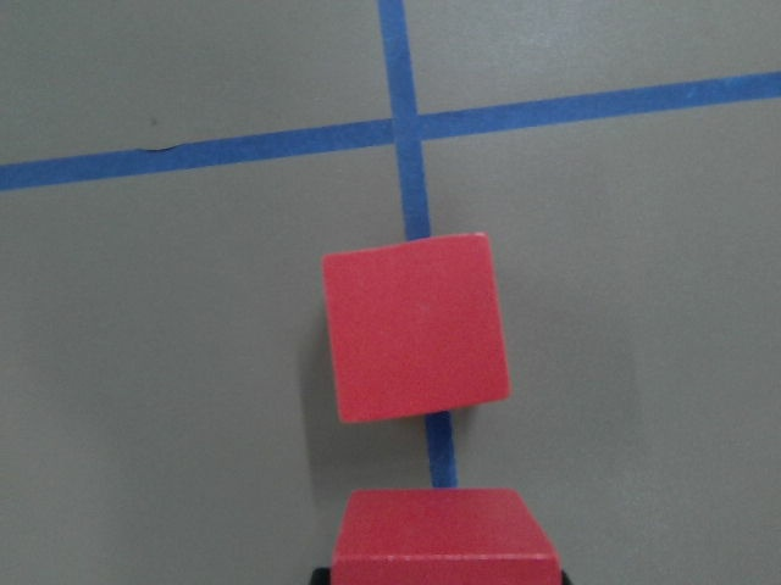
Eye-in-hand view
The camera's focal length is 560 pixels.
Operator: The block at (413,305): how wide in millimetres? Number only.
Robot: 50
